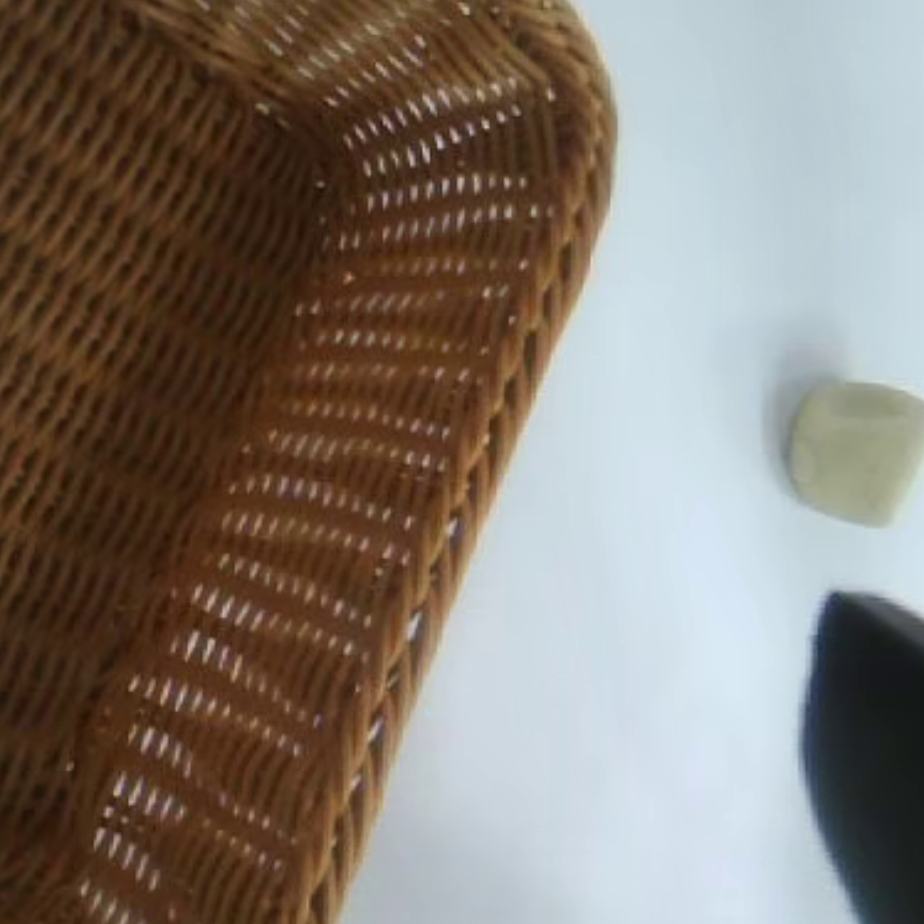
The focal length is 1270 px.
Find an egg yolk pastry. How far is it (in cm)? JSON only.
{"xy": [861, 453], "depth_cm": 51.2}
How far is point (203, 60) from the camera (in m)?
0.341
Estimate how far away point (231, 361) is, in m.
0.351
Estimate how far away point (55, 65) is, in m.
0.318
